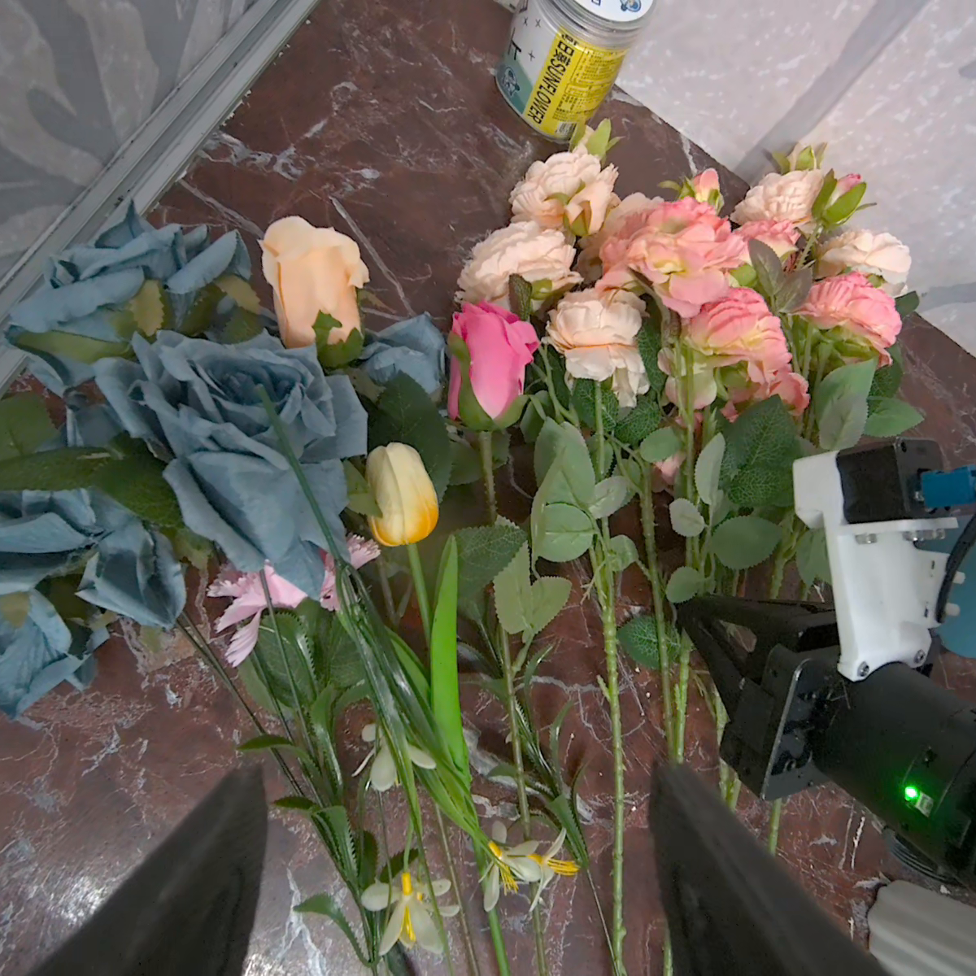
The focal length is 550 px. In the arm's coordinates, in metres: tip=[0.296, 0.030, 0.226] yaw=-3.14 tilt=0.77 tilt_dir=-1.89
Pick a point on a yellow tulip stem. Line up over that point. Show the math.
Yellow tulip stem: pixel (416, 567)
Where the gripper would land: (369, 711)
Gap right in the image ~ 0.025 m
Gap up in the image ~ 0.055 m
Image right, in the arm's axes = (cos(yaw), sin(yaw)) = (cos(-3.14), sin(-3.14)) = (-1.000, -0.002)
Image up, in the arm's axes = (-sin(yaw), cos(yaw)) = (0.002, -1.000)
Move = gap right * image right + gap up * image up = 0.025 * (-1.000, -0.002) + 0.055 * (0.002, -1.000) = (-0.025, -0.055) m
New position = tip + move = (0.296, 0.030) + (-0.025, -0.055) = (0.271, -0.025) m
Length of the move = sqrt((-0.025)**2 + (-0.055)**2) = 0.060 m
Lined up before the move (within 0.02 m)? 0.060 >= 0.02, so no
